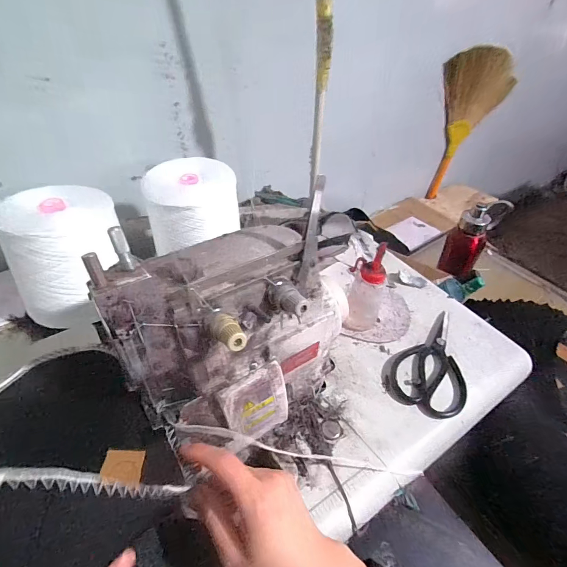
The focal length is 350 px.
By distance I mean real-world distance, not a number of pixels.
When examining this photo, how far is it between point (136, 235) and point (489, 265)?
91.8 cm

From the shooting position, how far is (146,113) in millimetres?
651

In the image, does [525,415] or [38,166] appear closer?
[38,166]

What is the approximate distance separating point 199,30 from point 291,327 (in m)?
0.624

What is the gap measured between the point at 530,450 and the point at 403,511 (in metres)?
0.476

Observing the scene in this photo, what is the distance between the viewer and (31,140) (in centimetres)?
58.3

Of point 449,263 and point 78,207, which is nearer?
point 78,207

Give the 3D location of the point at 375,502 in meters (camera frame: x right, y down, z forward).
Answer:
(0.102, 0.243, 0.392)

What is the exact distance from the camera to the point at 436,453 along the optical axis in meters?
0.438

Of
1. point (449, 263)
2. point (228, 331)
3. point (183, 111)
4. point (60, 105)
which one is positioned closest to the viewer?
point (228, 331)

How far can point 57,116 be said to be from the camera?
0.590m

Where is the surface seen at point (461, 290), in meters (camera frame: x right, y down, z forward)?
(0.326, 0.013, 0.650)

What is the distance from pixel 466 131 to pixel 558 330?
766 mm

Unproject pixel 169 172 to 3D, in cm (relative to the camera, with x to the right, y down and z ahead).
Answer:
(-17.2, -16.7, 53.2)

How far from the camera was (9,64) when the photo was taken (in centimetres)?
52.0

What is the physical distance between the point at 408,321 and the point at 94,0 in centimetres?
68.4

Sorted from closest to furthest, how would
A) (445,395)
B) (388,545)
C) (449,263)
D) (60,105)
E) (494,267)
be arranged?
(388,545)
(445,395)
(60,105)
(449,263)
(494,267)

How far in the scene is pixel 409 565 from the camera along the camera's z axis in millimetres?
376

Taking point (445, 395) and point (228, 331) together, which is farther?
point (445, 395)

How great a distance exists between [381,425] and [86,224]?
1.474 ft

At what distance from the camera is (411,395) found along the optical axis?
460mm

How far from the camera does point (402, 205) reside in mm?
1230

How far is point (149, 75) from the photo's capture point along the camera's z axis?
24.37 inches
